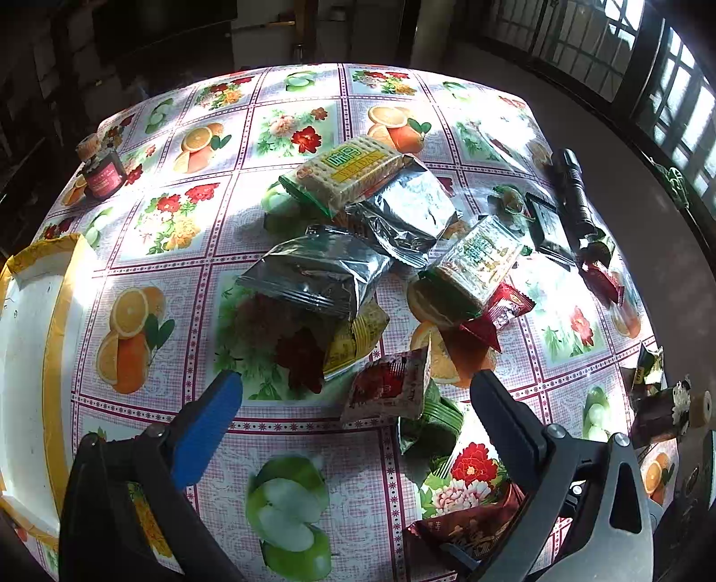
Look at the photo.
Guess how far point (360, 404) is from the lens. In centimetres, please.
13.2 cm.
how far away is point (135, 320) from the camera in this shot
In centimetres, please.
16.4 cm.
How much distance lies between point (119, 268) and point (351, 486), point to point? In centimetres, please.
26.1 cm.
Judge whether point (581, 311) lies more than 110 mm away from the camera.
Yes.
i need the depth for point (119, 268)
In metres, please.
0.185 m.
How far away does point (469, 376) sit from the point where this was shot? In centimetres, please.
16.8 cm.
